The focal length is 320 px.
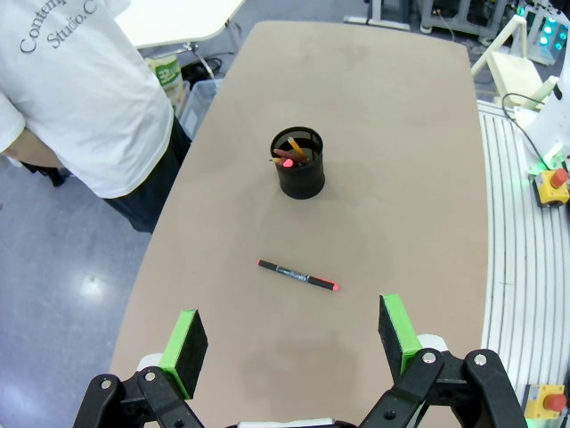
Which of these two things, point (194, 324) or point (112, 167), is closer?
point (194, 324)

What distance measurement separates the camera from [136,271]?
1606 mm

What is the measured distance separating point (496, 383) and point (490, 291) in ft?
2.063

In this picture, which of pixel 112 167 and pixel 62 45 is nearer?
pixel 62 45

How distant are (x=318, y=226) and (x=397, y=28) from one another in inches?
91.60

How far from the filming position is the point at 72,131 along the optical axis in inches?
22.52

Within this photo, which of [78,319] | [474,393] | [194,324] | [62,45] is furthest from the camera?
[78,319]

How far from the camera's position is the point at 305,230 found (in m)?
0.546

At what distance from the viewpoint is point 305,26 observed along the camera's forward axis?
0.790m

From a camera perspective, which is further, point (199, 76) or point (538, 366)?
point (199, 76)

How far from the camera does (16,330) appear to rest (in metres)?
1.558

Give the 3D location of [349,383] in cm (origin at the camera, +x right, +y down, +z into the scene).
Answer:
(9.4, 24.3, 43.5)

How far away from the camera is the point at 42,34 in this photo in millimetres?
387

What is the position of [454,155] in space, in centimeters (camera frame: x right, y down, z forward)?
(32.9, -12.7, 56.7)

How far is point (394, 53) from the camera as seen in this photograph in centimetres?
70.3

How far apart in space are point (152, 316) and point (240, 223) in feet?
0.753

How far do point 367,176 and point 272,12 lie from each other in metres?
2.574

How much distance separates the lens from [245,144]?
2.091ft

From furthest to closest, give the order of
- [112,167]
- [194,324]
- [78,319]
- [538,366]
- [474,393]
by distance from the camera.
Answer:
[78,319] → [112,167] → [538,366] → [194,324] → [474,393]

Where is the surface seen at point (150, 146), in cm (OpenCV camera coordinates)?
(-34.4, -18.7, 75.9)

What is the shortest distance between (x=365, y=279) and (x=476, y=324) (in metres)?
0.201

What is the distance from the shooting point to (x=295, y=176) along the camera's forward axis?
505mm

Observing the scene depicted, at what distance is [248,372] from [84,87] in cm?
61.9
